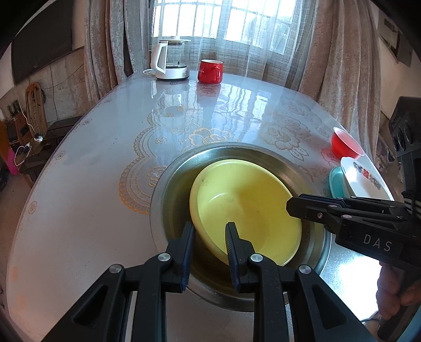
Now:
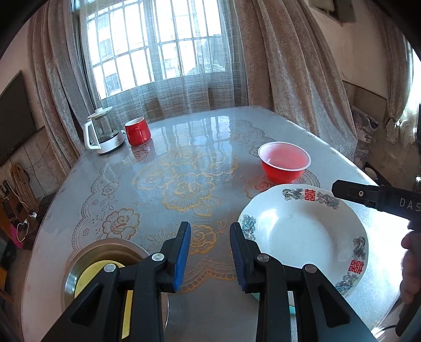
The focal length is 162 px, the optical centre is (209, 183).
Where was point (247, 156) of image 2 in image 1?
[316, 131]
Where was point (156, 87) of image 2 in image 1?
[219, 43]
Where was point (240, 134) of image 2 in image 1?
[304, 112]
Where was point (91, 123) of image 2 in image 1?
[166, 45]
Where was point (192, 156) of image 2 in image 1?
[271, 112]
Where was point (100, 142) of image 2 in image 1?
[166, 67]
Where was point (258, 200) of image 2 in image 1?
[345, 160]
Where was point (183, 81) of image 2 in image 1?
[248, 48]
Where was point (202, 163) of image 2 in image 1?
[283, 120]
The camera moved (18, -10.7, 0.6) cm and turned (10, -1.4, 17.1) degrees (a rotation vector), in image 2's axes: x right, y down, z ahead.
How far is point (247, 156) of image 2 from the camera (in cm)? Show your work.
In image 1: (316, 131)
Lens distortion: too large to triangulate
Depth by eye ~ 40.8 cm
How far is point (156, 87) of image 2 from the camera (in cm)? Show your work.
In image 1: (219, 43)
Lens distortion: too large to triangulate
Depth by eye ~ 85.8 cm
